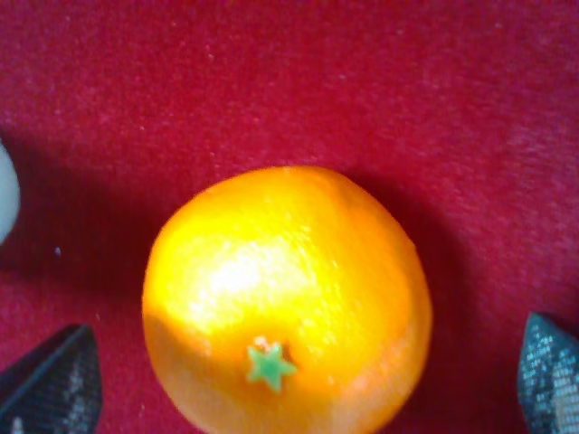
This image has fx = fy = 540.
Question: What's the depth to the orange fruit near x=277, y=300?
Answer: 12.1 cm

